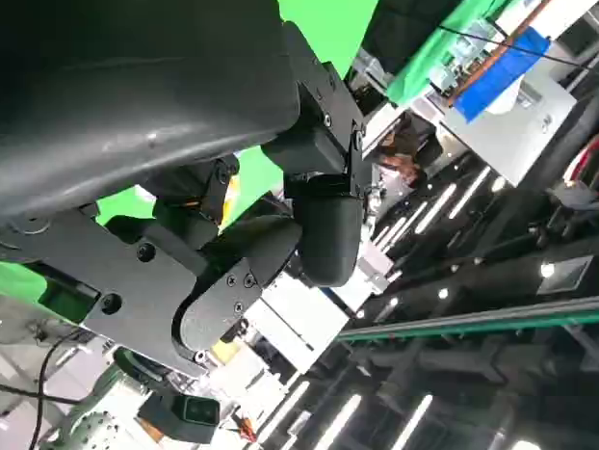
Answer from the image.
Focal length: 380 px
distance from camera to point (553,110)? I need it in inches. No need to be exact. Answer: 54
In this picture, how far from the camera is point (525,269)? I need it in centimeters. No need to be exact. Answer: 317
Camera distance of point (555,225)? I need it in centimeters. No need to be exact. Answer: 317
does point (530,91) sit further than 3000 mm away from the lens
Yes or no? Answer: No
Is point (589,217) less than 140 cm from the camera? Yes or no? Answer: No
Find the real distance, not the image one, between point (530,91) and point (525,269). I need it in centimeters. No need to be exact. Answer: 227
